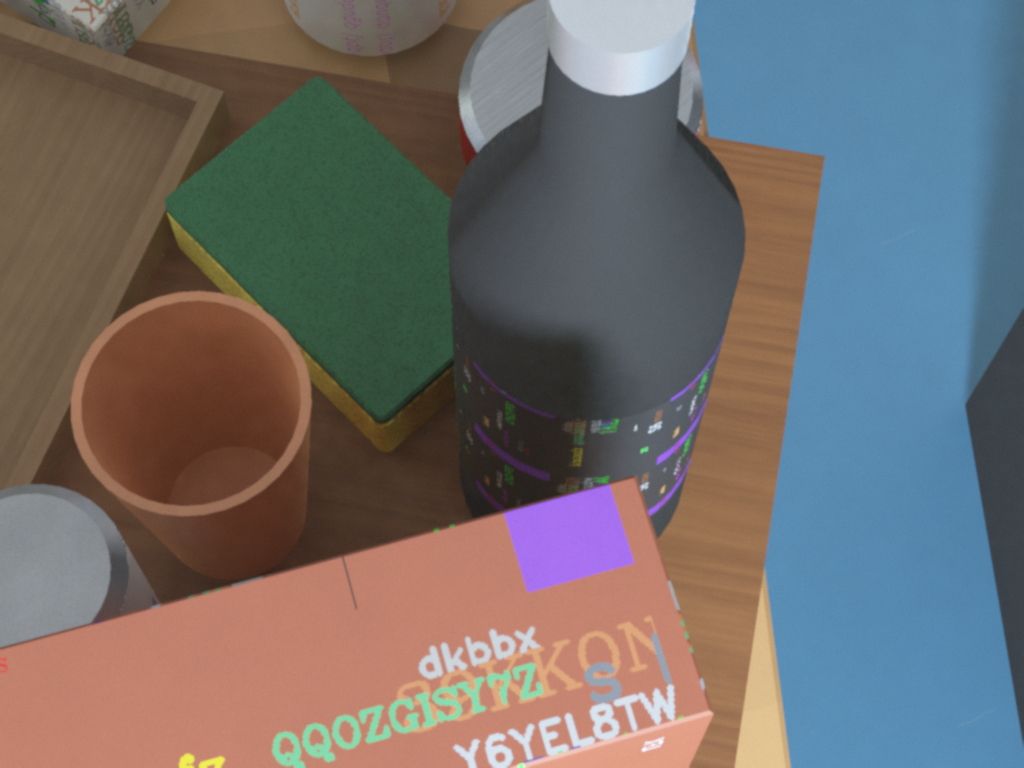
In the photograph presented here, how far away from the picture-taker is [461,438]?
2.095 feet

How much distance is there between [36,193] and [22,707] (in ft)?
1.065

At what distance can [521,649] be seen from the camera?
44.9cm

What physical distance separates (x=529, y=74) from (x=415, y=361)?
11.3cm

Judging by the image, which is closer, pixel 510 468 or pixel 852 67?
pixel 510 468

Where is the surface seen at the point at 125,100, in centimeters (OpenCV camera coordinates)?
(-14.0, -10.2, 74.5)

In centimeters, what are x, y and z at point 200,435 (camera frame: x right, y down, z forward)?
(-10.3, 1.7, 68.4)

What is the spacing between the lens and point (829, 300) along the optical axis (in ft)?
5.173

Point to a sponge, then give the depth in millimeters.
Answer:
(333, 255), 689 millimeters

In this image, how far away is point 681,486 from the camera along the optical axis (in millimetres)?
667

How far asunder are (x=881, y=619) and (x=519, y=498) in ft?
2.997

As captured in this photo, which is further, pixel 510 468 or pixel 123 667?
pixel 510 468

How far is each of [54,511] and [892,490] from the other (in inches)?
41.40

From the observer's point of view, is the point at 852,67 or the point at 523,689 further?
the point at 852,67

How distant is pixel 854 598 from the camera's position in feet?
4.896

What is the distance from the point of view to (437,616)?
0.452 m

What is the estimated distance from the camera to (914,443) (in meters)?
1.535

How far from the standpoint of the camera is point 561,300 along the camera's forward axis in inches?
19.55
